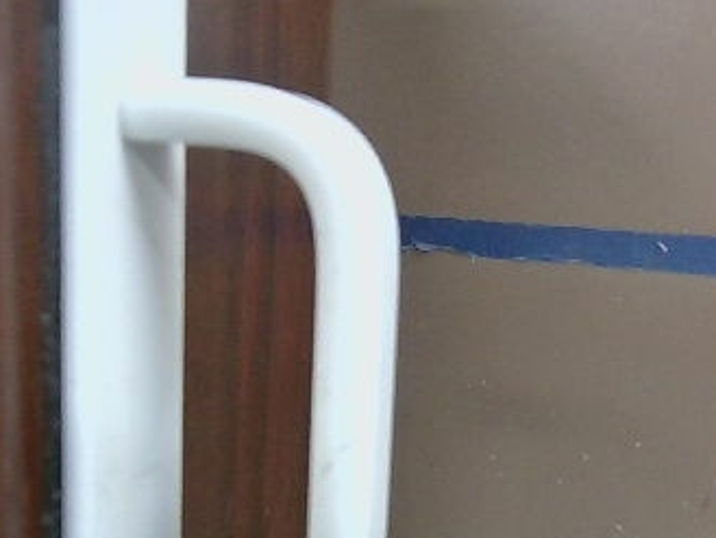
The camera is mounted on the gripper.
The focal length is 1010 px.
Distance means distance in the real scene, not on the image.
Straight-line distance, the spot at (192, 469) to the spot at (621, 247): 13.2 cm.
In this image, the depth of the spot at (621, 247) is roughly 26.0 cm.
The z-distance from the camera to the spot at (505, 434) is 27.4 cm.
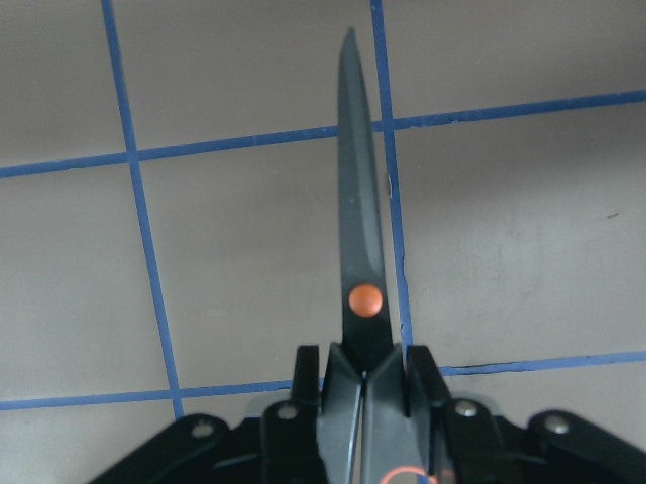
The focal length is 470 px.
Straight-line distance, the spot at (446, 232) to the spot at (245, 292): 19.7 cm.
In this image, the depth of the spot at (446, 232) is roughly 43.0 cm.
The z-distance from the camera to the spot at (472, 168) is 42.4 cm.
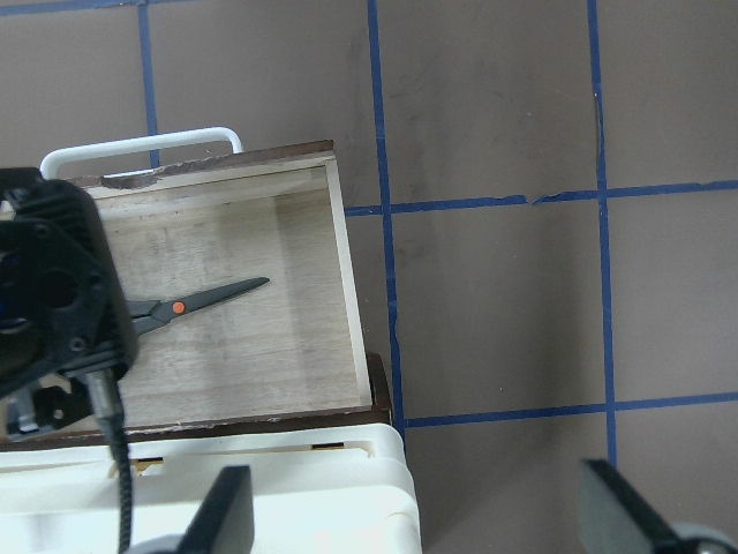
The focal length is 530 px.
Straight-line distance, the spot at (77, 94) to the spot at (359, 362): 42.3 cm.
In this image, the depth of the spot at (359, 362) is roughly 43.8 cm.
The z-distance from the camera to the spot at (77, 94) is 56.6 cm.
